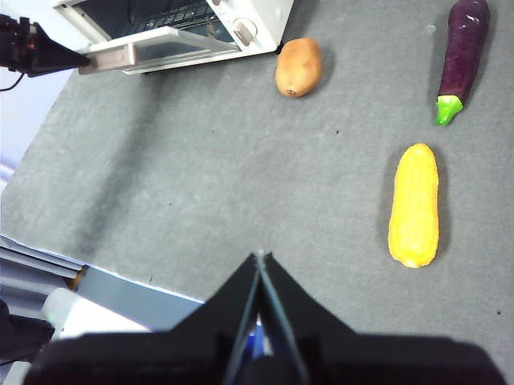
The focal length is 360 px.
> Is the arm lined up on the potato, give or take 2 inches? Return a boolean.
False
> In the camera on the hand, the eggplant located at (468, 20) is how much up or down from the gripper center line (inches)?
Around 4 inches up, I think.
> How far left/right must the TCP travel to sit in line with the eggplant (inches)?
9 inches right, more or less.
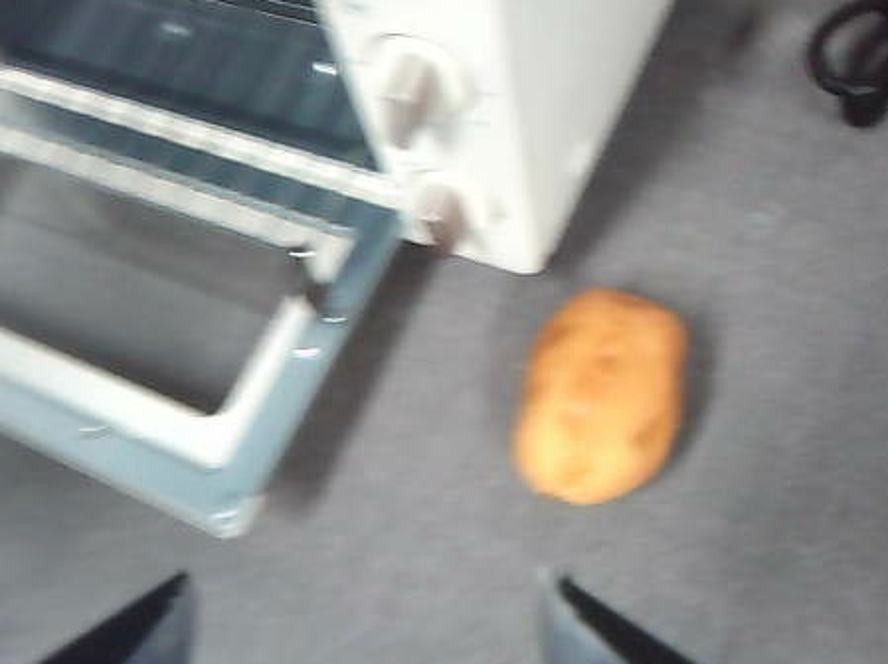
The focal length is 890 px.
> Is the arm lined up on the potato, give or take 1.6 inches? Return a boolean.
False
